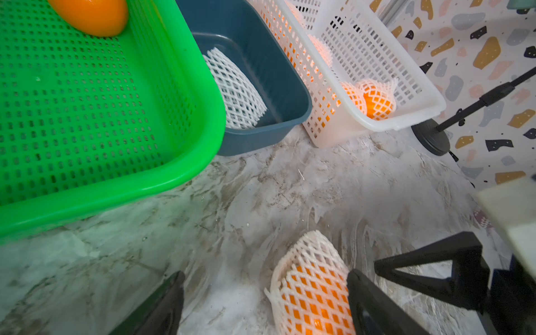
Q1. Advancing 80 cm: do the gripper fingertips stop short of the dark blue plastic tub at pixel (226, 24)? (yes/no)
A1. no

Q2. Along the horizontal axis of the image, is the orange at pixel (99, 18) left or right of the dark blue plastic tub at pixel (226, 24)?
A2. left

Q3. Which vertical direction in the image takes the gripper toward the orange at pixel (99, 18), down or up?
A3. up

